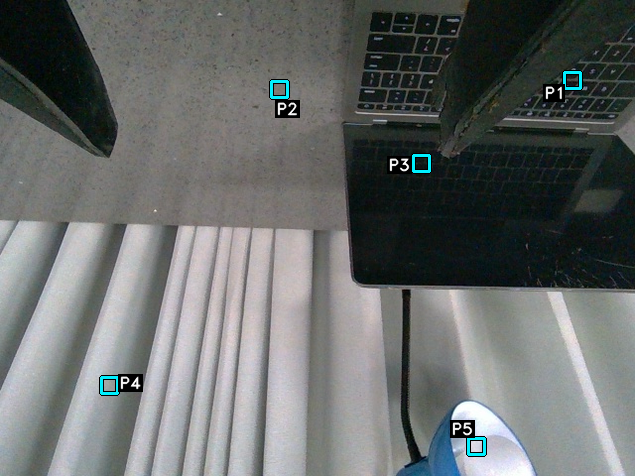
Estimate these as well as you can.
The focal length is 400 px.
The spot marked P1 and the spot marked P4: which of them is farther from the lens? the spot marked P4
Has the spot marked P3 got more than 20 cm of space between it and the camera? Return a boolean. true
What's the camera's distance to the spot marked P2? 39.5 cm
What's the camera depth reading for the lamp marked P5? 35.1 cm
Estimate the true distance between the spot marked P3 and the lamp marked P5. 26.5 cm
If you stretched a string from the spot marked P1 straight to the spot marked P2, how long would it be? 28.4 cm
